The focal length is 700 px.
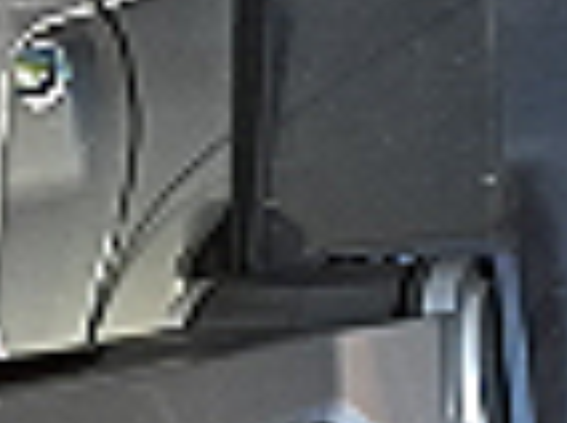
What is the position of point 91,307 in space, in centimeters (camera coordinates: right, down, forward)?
(-13.8, 7.1, 53.7)

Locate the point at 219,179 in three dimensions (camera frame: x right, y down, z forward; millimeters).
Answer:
(-43, -22, 498)

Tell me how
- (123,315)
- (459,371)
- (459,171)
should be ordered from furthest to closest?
(123,315), (459,171), (459,371)

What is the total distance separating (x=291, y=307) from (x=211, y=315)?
4.9 cm

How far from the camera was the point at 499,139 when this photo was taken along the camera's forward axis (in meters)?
0.40

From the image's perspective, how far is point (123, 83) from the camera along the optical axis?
1.808 ft

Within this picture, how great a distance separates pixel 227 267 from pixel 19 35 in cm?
63.3

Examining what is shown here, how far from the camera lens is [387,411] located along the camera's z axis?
0.27 metres

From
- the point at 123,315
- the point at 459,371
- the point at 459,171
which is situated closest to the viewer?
the point at 459,371

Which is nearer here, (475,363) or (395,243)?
(475,363)

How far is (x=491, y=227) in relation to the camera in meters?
0.41

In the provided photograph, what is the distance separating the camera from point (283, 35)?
53.6 centimetres

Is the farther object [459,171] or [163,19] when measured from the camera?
[163,19]

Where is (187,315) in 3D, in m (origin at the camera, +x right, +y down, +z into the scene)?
(-0.051, 0.057, 0.390)

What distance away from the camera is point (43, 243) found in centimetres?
56.9

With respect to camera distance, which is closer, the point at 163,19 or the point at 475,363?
the point at 475,363

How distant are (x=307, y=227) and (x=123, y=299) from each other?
146 millimetres

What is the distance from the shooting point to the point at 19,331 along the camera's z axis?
569 millimetres

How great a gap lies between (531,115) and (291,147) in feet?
0.58

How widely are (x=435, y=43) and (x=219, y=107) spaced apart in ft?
0.52

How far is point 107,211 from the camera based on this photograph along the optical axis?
54.3 centimetres

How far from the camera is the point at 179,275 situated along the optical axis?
19.77 inches

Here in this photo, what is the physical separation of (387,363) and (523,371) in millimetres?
115
